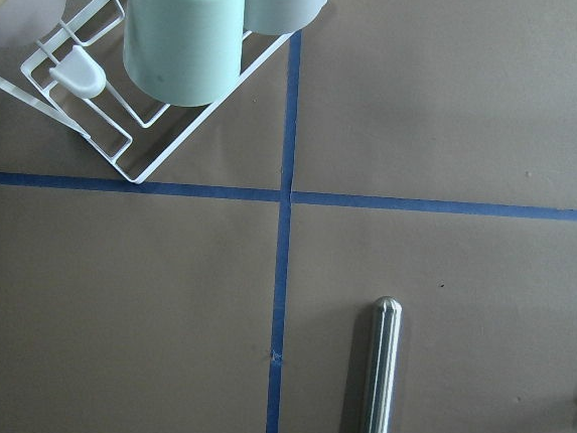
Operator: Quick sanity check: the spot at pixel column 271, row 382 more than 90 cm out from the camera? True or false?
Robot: false
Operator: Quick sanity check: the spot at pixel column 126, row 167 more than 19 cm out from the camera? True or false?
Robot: true
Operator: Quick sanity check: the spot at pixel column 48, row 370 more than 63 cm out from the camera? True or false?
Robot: false
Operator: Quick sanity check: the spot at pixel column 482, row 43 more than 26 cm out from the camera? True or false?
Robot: true
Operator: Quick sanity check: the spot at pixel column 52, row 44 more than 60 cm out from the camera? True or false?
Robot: false
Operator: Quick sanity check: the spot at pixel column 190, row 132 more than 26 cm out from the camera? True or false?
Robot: true
